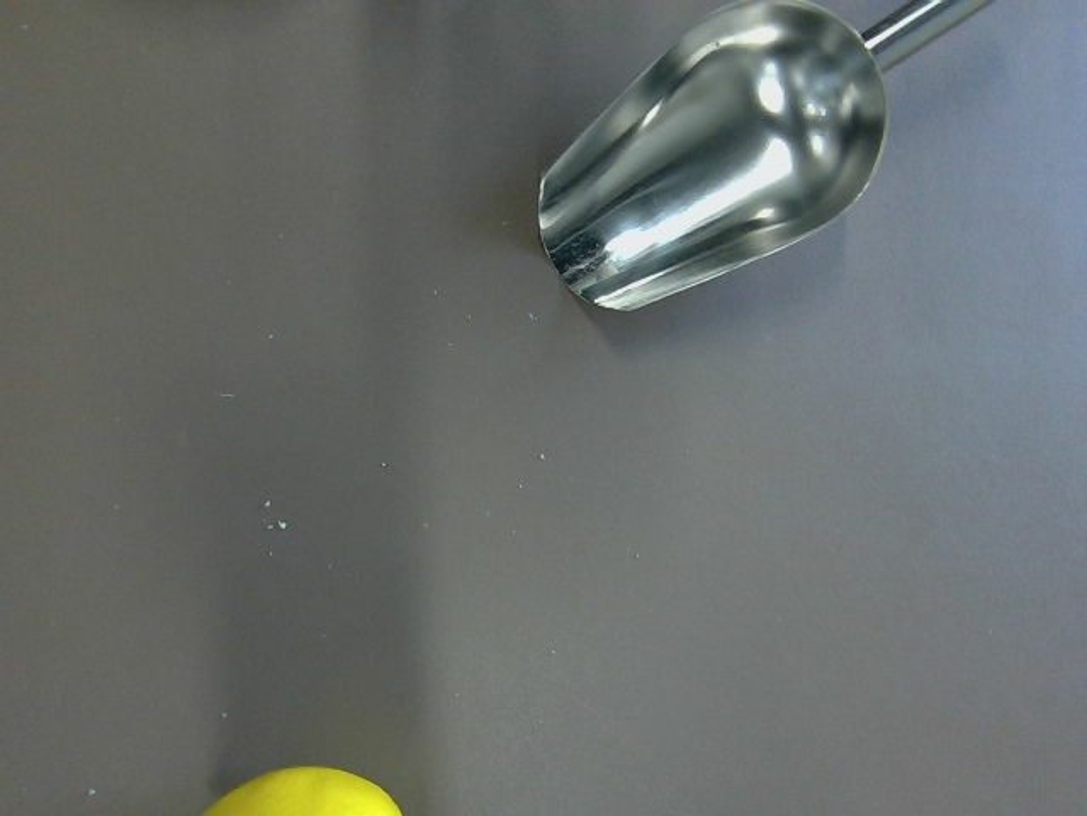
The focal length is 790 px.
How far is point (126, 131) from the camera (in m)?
0.347
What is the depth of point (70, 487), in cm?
34.4
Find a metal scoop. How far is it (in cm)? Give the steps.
Location: (744, 140)
Edges: (682, 37), (842, 211)
Size in the image = √((842 − 682)² + (211 − 37)²) = 236 px
True size ≈ 9.7 cm
Depth = focal length × true size ÷ size in the image = 790 × 9.7 ÷ 236 = 32.5 cm
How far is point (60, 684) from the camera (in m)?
0.342
